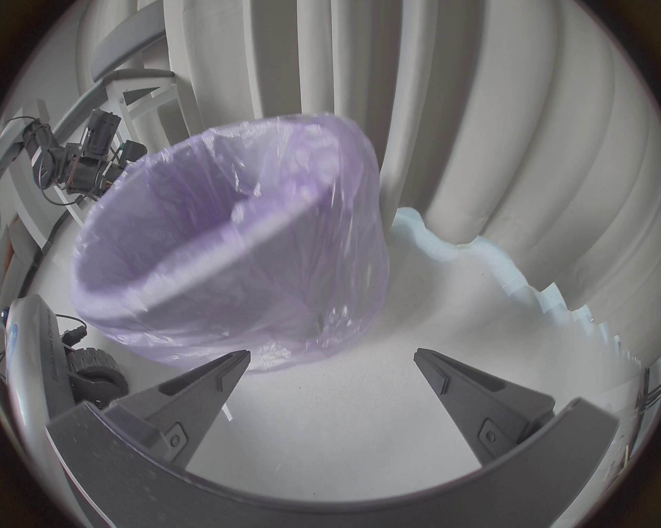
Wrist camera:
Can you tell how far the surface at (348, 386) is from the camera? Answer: Somewhere near 0.224 meters.
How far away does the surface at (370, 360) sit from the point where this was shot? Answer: Somewhere near 0.248 meters.
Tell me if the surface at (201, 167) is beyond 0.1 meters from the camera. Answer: yes
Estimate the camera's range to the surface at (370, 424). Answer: That's 0.186 meters.
